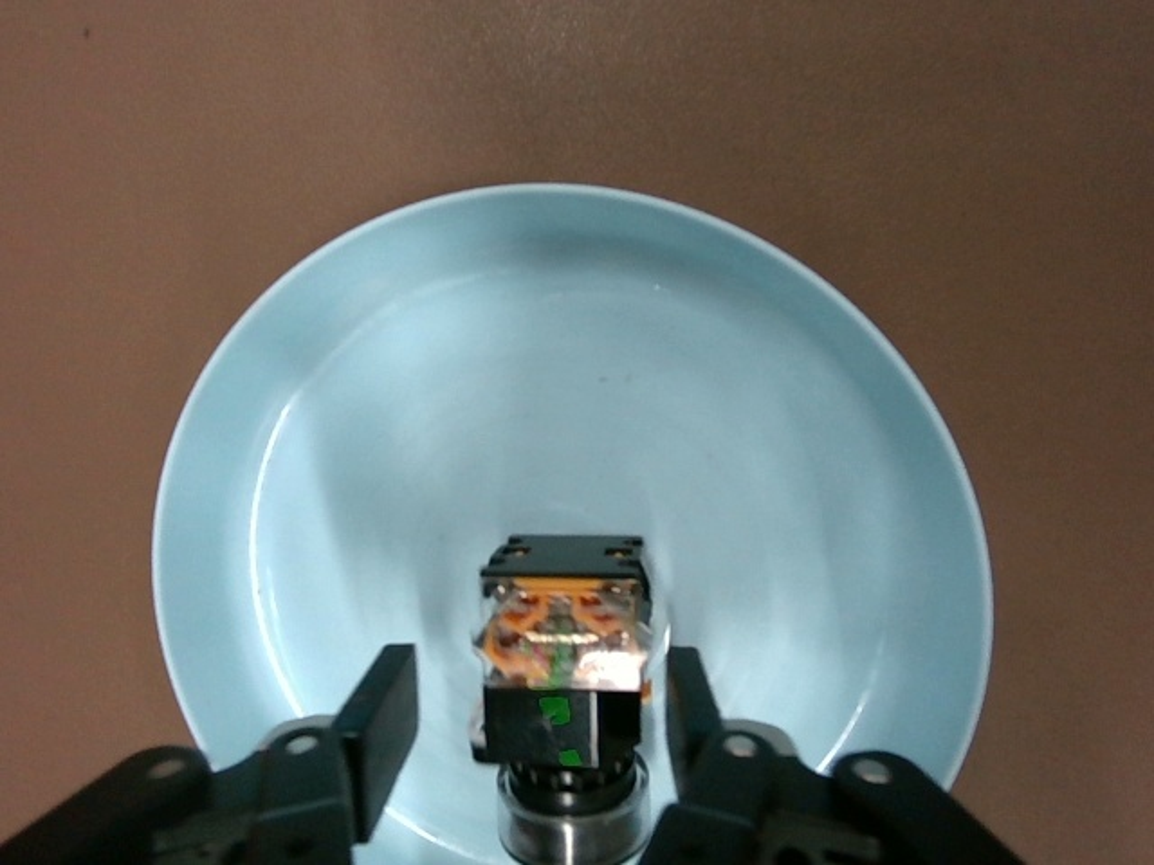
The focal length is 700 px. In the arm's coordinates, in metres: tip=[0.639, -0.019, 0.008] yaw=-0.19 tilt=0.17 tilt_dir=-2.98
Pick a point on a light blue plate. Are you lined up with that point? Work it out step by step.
Light blue plate: at (541, 345)
Spot straight below the gripper: (538, 704)
Offset right in the image ≈ 0.001 m
Offset up in the image ≈ 0.084 m
Image right, in the arm's axes = (cos(yaw), sin(yaw)) = (cos(-0.19), sin(-0.19)) = (0.982, -0.189)
Image up, in the arm's axes = (-sin(yaw), cos(yaw)) = (0.189, 0.982)
Move = offset right × image right + offset up × image up = 0.001 × (0.982, -0.189) + 0.084 × (0.189, 0.982) = (0.017, 0.082) m
New position = tip + move = (0.639, -0.019) + (0.017, 0.082) = (0.656, 0.063) m
Distance to move = √(0.017² + 0.082²) = 0.084 m
Lined up (within 0.02 m)? 0.084 ≥ 0.02, so no
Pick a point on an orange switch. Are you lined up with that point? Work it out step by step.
Orange switch: at (565, 637)
Spot straight below the gripper: (538, 704)
Offset right in the image ≈ 0.010 m
Offset up in the image ≈ 0.025 m
Image right, in the arm's axes = (cos(yaw), sin(yaw)) = (cos(-0.19), sin(-0.19)) = (0.982, -0.189)
Image up, in the arm's axes = (-sin(yaw), cos(yaw)) = (0.189, 0.982)
Move = offset right × image right + offset up × image up = 0.010 × (0.982, -0.189) + 0.025 × (0.189, 0.982) = (0.015, 0.023) m
New position = tip + move = (0.639, -0.019) + (0.015, 0.023) = (0.654, 0.004) m
Distance to move = √(0.015² + 0.023²) = 0.027 m
Lined up (within 0.02 m)? 0.027 ≥ 0.02, so no
